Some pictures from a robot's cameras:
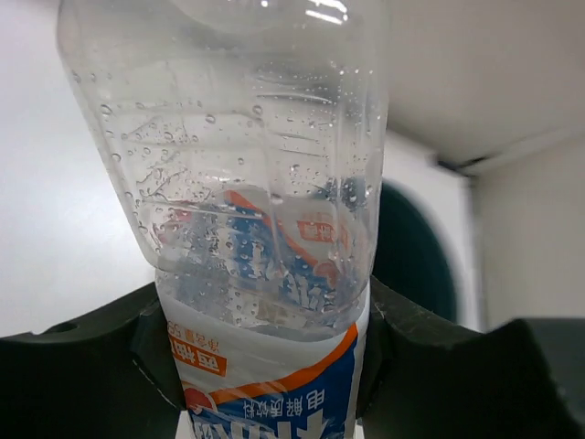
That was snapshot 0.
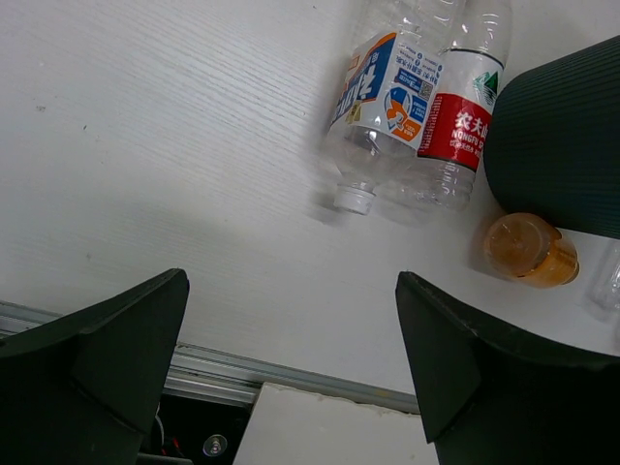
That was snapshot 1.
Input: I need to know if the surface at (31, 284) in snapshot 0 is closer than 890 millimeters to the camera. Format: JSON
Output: {"answer": true}
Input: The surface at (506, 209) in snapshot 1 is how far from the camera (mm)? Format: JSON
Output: {"answer_mm": 402}
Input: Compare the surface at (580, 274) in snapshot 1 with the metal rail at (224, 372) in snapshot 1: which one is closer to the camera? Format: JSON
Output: {"answer": "metal rail at (224, 372) in snapshot 1"}
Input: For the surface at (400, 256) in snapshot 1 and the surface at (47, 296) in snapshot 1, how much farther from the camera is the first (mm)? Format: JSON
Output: {"answer_mm": 98}
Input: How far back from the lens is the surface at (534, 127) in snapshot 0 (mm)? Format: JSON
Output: {"answer_mm": 761}
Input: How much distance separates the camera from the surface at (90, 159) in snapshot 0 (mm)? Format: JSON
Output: {"answer_mm": 466}
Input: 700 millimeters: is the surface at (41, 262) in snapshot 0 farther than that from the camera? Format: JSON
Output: {"answer": false}
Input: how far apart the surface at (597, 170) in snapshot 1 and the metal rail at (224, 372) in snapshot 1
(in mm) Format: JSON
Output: {"answer_mm": 337}
